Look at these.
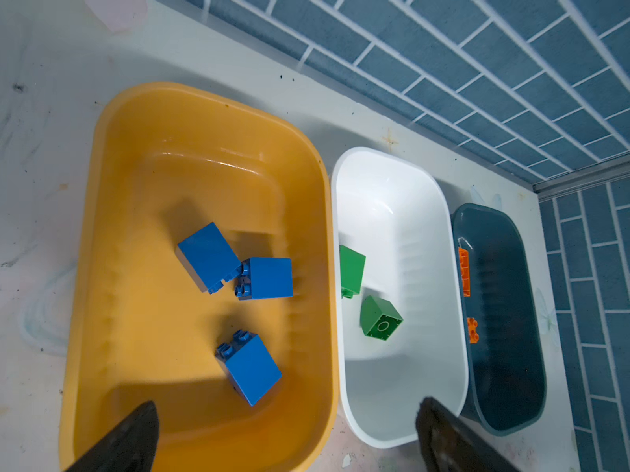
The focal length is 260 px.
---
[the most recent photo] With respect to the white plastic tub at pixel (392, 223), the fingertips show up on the left side of the frame.
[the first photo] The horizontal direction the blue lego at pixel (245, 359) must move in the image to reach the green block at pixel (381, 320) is right.
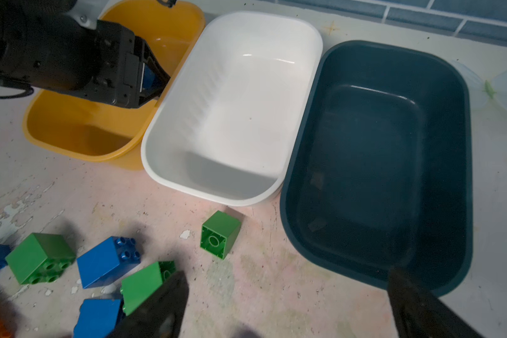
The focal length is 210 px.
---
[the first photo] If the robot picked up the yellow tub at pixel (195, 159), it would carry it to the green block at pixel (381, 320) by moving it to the right in the frame.
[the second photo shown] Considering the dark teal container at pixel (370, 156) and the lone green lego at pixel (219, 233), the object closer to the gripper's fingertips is the lone green lego.
